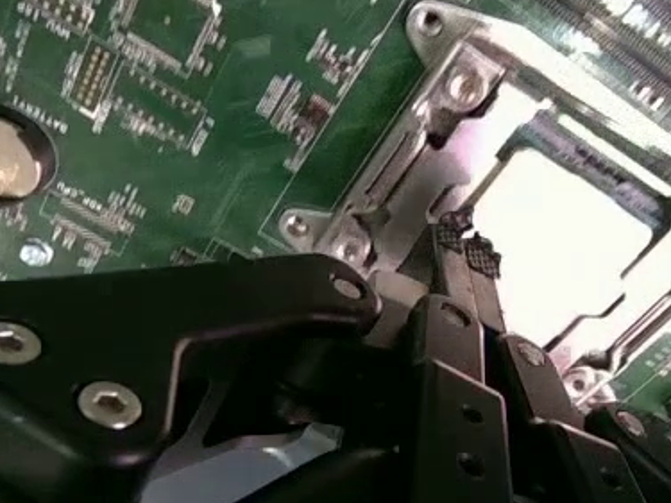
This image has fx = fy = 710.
Q: Quick one: point (356, 283) or point (11, 262), which is farther out from the camera?
A: point (11, 262)
Q: For this image, is the camera closer to point (394, 63) or not, when compared with point (186, 283)? Return a boolean.
A: false
Q: Let me know the depth of point (464, 86).
A: about 14.5 cm
